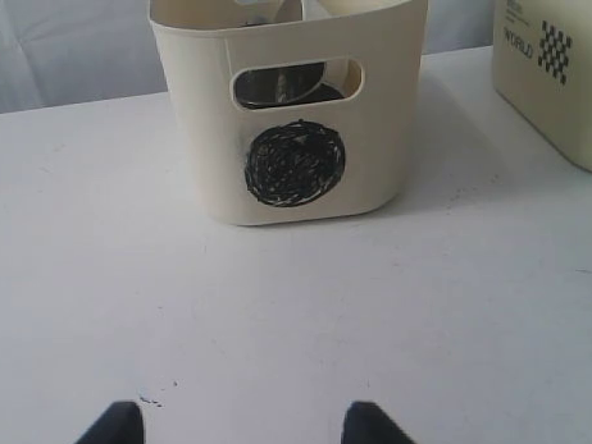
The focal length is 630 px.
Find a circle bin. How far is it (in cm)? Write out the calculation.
Pixel: (213, 142)
Endpoints: (177, 113), (415, 113)
Span in pixels = 415 - 177 = 238 px
True span ≈ 14.6 cm
Distance = focal length × true span / span in pixels = 630 × 14.6 / 238 = 38.6 cm
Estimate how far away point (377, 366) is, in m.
0.322
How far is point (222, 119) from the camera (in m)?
0.364
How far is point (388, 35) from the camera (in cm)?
33.5
